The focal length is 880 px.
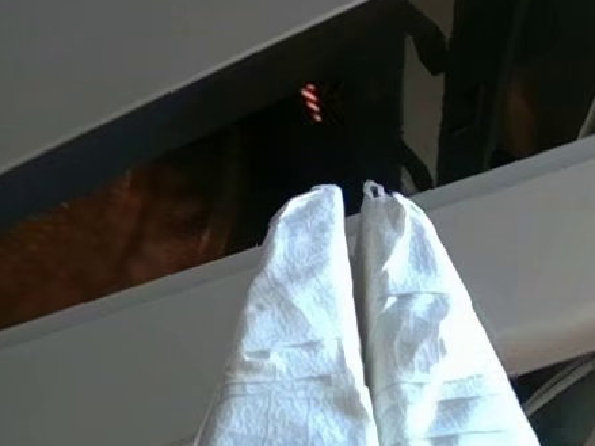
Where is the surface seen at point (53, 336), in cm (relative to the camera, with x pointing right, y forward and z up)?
(-4.3, 15.3, -2.0)

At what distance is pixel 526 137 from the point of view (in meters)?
0.237

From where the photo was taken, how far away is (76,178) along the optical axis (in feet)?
0.570

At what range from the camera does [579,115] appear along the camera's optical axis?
0.199m

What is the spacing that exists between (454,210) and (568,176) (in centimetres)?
2.0

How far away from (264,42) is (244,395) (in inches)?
3.55

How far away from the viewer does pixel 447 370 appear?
98 mm

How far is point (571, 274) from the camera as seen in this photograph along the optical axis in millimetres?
144

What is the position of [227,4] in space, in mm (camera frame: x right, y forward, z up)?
(-14, 171, 42)

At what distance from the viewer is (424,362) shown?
0.325ft

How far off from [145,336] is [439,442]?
2.88 inches

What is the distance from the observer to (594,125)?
197 mm

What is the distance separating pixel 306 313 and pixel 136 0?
0.312ft

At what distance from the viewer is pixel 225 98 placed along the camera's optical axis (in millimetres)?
171

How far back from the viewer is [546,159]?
0.501 ft

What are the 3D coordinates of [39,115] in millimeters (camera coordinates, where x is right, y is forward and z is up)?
(-50, 168, 20)
